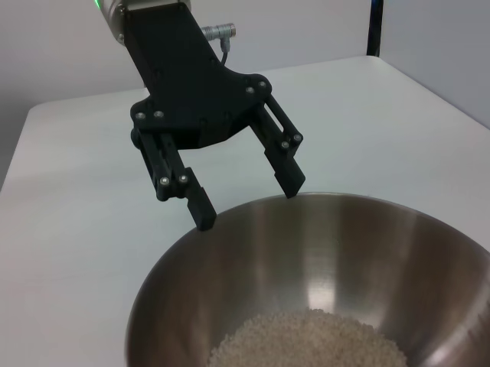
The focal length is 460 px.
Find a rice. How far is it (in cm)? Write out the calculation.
Pixel: (306, 340)
Edge pixels: (224, 337), (386, 337)
Apparent size = 386 - 224 = 162 px
True size: about 11.7 cm
Distance from the camera = focal length * true size / apparent size = 460 * 11.7 / 162 = 33.2 cm
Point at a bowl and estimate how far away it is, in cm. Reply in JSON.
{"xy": [382, 245], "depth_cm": 35.3}
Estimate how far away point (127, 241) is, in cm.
45.8
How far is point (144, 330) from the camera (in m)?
0.280
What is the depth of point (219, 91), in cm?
28.1
